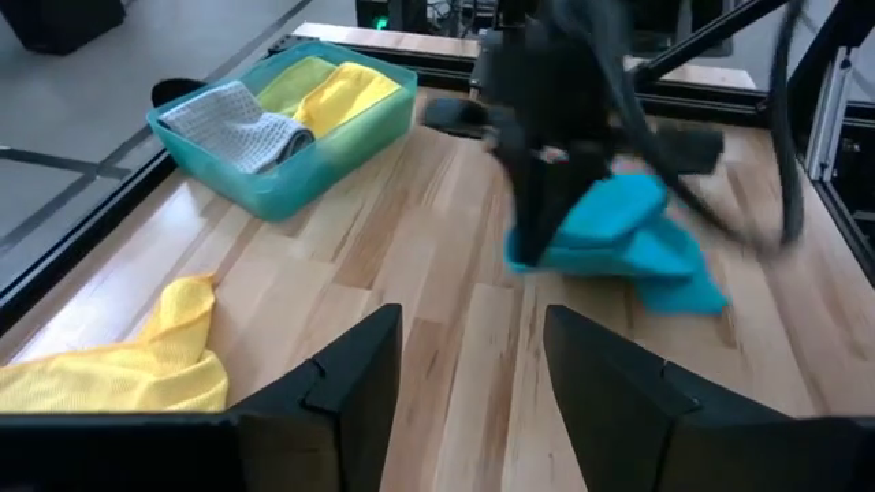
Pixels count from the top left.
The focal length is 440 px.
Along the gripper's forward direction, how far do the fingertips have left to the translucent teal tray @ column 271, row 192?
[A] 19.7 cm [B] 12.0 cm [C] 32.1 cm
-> [C] 32.1 cm
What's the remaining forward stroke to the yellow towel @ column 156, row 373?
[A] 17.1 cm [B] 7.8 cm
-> [A] 17.1 cm
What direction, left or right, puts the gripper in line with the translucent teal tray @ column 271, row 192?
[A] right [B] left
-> [B] left
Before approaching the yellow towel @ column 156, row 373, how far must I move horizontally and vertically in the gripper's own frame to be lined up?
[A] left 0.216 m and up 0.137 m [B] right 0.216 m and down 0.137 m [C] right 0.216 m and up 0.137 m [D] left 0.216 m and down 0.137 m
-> [D] left 0.216 m and down 0.137 m
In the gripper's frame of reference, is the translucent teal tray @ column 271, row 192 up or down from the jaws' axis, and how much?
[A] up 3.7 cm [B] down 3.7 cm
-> [B] down 3.7 cm
